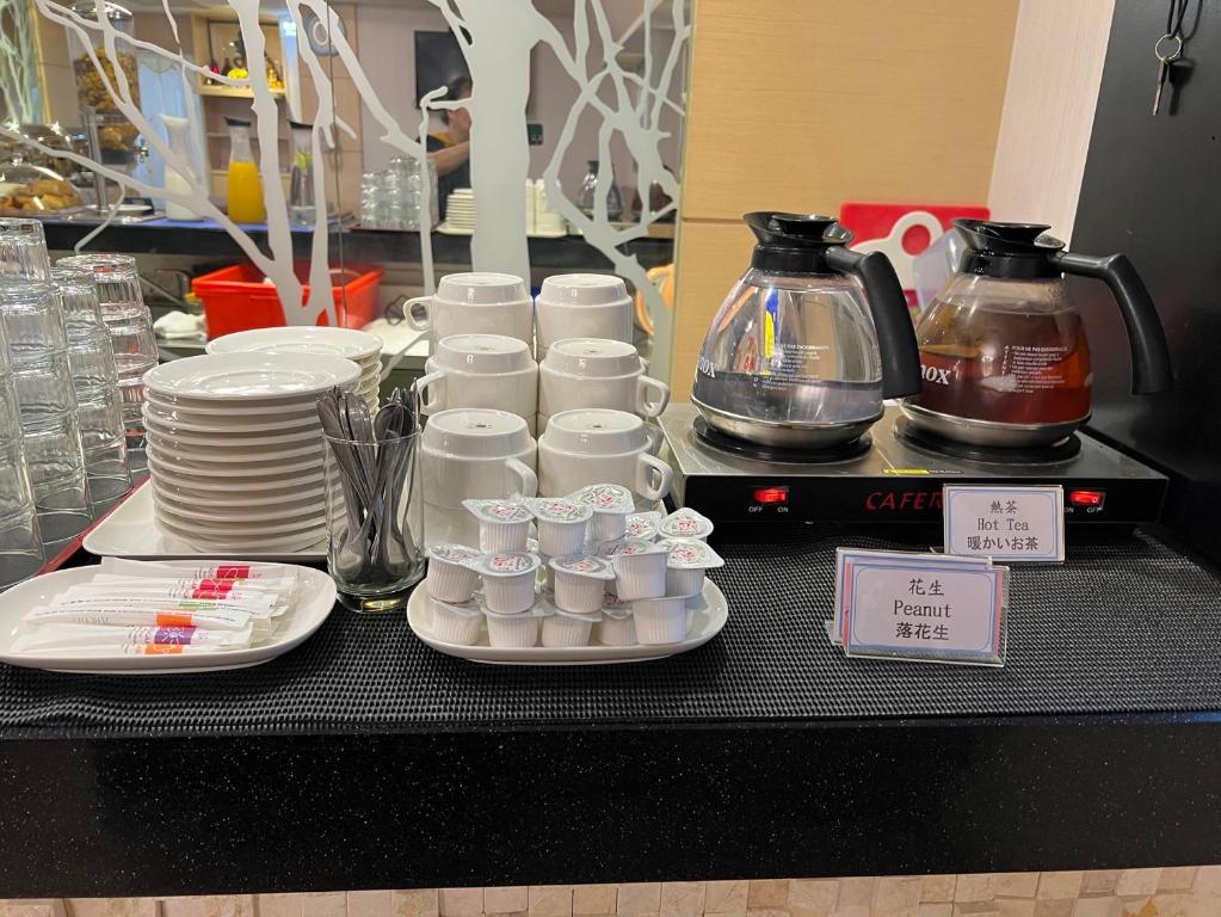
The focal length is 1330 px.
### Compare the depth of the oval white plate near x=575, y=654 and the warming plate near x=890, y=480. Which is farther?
The warming plate.

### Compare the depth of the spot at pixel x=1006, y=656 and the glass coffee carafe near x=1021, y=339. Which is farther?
The glass coffee carafe near x=1021, y=339.

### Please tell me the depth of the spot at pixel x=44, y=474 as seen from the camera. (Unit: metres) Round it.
1.02 metres.

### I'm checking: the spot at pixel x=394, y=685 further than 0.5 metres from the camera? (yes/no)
Yes.

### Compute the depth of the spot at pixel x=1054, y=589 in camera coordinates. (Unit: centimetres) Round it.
100 centimetres.

